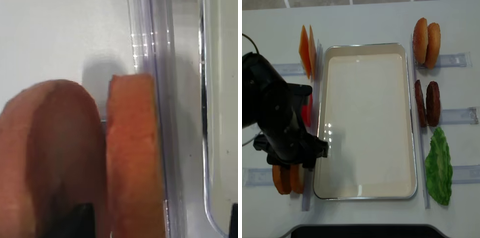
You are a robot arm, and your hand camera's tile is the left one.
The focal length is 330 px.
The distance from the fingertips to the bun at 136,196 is 1.2 inches.
